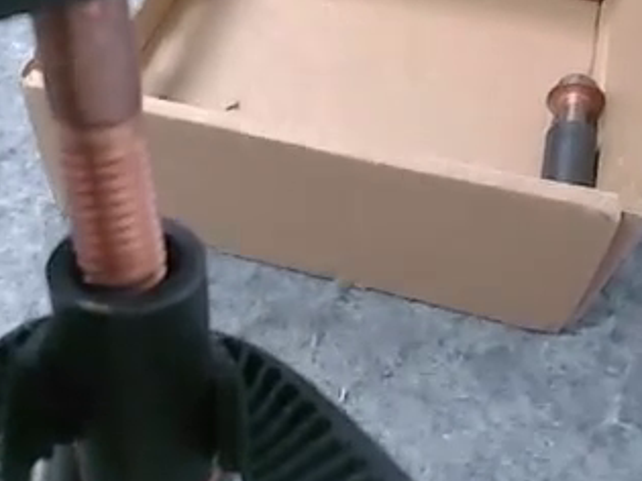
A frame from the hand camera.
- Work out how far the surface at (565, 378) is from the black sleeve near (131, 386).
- Somewhere around 8.5 in.
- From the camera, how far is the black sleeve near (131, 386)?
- 4.5 in from the camera.
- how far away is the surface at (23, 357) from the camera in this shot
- 4.6 in.
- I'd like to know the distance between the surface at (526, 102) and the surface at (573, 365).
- 4.5 in or so.
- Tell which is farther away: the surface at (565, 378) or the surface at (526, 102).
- The farther one is the surface at (526, 102).
